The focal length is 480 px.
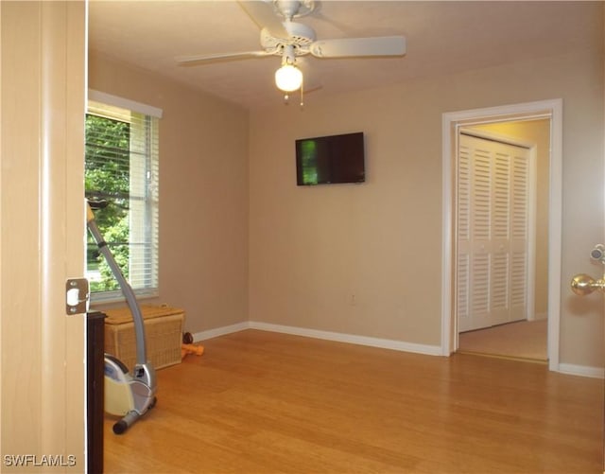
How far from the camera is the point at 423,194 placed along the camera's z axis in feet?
14.8

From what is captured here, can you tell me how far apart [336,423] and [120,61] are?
3.36 metres

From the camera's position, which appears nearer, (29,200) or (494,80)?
(29,200)

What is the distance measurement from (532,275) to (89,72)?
5.59 m

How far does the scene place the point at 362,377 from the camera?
12.3ft

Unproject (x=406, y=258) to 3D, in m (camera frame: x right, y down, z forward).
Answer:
(1.00, 0.21, 4.63)

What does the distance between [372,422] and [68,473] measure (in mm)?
2238

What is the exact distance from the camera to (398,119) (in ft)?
15.3

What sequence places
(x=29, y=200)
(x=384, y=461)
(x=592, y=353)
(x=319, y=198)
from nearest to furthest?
(x=29, y=200) → (x=384, y=461) → (x=592, y=353) → (x=319, y=198)

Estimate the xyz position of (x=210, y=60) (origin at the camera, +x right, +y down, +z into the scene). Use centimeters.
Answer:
(-59, -112, 304)

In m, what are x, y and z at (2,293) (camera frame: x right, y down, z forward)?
(-0.52, 0.10, 0.83)

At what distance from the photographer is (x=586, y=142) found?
3775mm

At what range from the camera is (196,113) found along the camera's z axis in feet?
16.0

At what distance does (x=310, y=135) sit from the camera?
17.0 ft

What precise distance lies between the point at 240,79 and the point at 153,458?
3329 millimetres

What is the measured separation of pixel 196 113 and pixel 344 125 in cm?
153

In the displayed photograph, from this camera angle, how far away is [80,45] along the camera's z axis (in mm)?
878

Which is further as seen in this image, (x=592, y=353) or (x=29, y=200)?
(x=592, y=353)

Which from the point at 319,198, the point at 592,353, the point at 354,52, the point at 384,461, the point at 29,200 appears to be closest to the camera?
the point at 29,200

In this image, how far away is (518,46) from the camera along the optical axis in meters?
3.67

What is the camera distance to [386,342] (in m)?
4.74

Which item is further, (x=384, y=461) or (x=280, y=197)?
(x=280, y=197)

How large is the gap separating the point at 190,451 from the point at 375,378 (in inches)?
67.1
